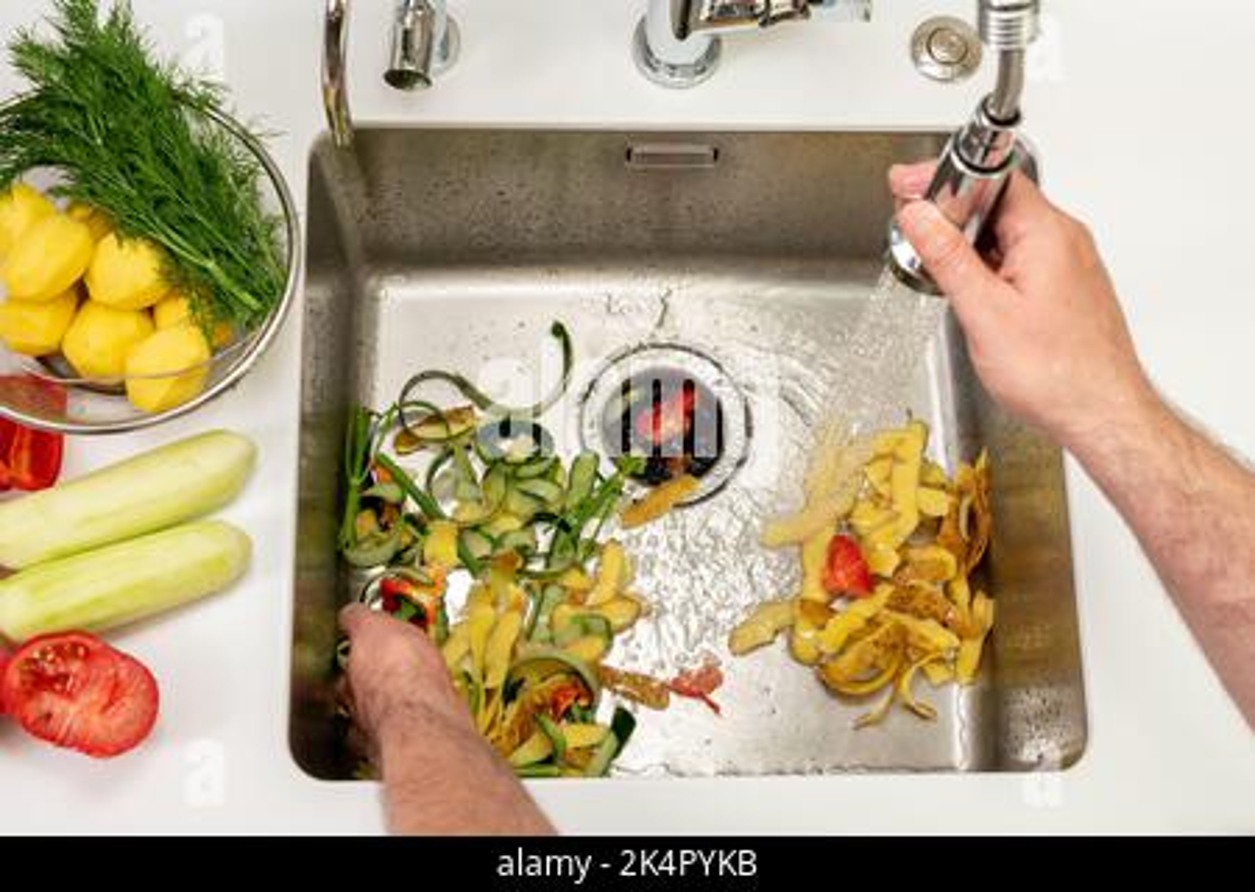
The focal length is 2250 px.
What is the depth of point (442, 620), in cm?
141.2
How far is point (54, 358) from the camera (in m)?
1.286
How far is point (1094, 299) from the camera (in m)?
1.186
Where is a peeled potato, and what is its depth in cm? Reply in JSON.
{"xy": [104, 338], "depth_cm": 125.5}
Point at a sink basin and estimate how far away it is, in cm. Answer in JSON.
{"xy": [704, 302], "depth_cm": 153.4}
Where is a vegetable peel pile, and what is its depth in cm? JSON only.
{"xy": [508, 564], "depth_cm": 143.2}
